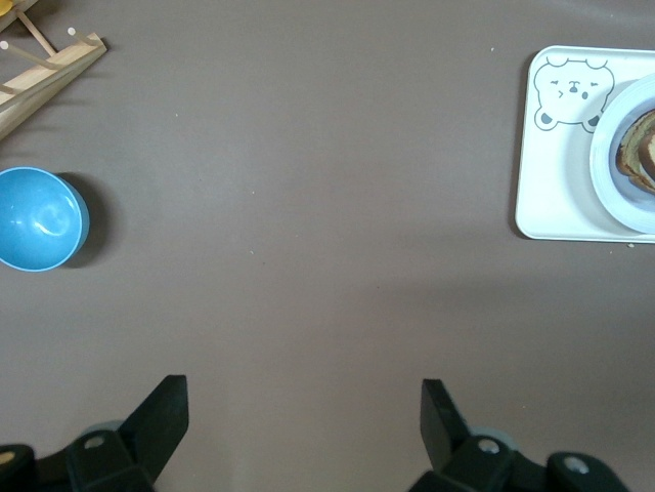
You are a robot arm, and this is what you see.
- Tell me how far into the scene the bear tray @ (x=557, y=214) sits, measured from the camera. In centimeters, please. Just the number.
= 57.6
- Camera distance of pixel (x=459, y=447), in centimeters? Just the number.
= 11.1
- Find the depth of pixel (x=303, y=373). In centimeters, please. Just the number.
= 59.7
